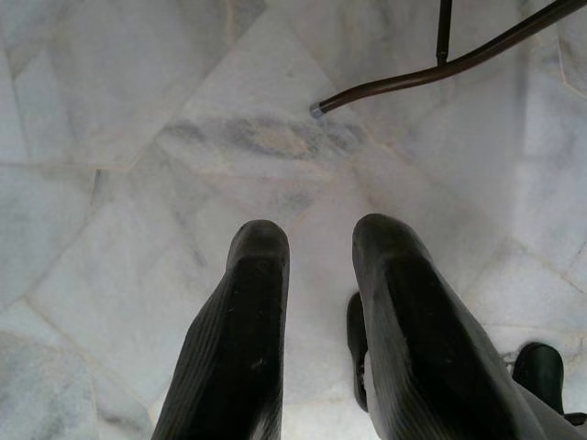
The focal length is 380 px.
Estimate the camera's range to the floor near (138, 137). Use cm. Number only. 72.9
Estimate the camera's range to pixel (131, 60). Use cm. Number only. 77.8
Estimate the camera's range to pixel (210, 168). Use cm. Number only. 70.2
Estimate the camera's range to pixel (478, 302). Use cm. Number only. 63.3
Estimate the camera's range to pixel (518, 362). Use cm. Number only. 61.3
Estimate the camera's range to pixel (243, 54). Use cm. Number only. 73.5
